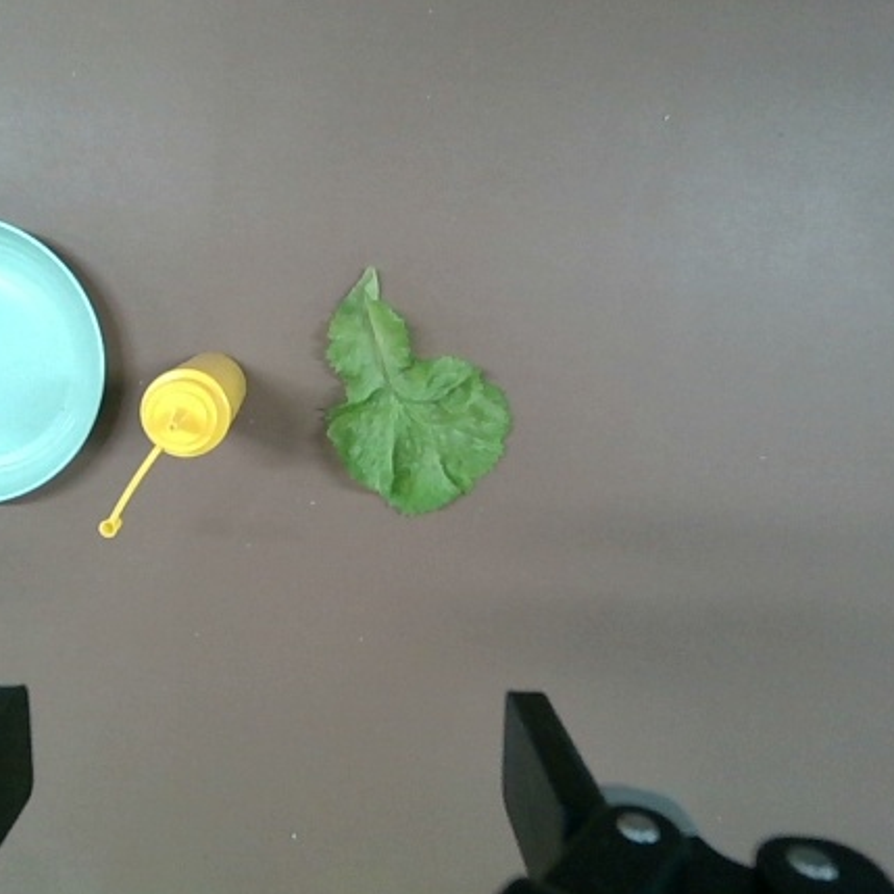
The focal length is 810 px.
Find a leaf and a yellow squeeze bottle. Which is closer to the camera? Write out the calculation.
Leaf: at (417, 432), depth ≈ 56.1 cm
Yellow squeeze bottle: at (190, 403), depth ≈ 41.8 cm
Compare the depths: 41.8 < 56.1
Answer: yellow squeeze bottle
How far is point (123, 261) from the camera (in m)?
0.556
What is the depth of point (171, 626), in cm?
59.9
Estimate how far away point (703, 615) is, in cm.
58.8
